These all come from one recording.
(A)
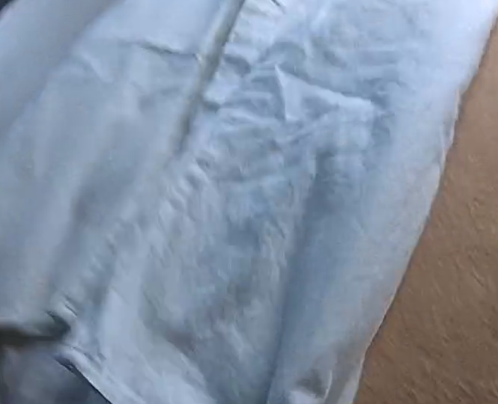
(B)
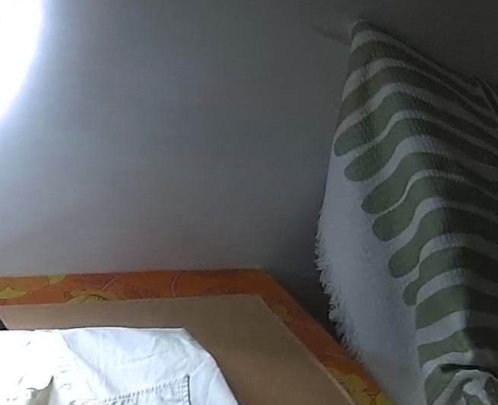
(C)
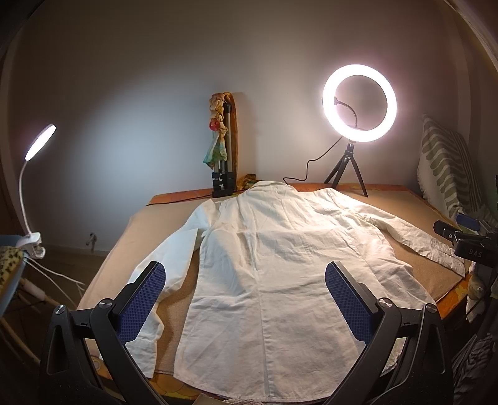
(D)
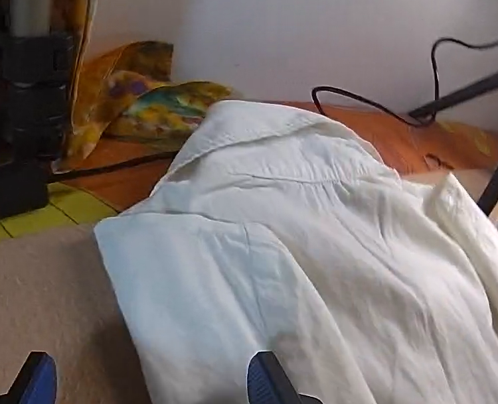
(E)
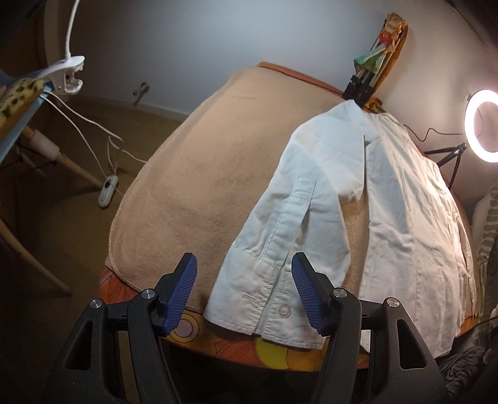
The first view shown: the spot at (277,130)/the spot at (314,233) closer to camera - The spot at (314,233).
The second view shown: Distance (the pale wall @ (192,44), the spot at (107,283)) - 11 in.
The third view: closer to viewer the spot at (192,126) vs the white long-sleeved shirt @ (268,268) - The white long-sleeved shirt @ (268,268).
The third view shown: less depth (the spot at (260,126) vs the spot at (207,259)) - The spot at (207,259).
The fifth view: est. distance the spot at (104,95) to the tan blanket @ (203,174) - 38 in.
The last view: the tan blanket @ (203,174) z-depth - 7 in.
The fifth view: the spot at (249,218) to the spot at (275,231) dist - 1 in.
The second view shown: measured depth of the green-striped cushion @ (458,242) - 18 in.
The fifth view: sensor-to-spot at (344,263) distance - 6 in.
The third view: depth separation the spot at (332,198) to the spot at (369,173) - 5 in.
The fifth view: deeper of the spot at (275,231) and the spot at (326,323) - The spot at (275,231).
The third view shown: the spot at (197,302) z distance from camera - 11 in.
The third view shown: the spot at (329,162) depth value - 26 in.
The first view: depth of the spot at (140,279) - 6 in.
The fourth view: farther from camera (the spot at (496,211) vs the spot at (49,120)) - The spot at (496,211).
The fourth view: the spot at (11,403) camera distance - 3 in.
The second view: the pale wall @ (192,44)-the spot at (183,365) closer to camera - The spot at (183,365).
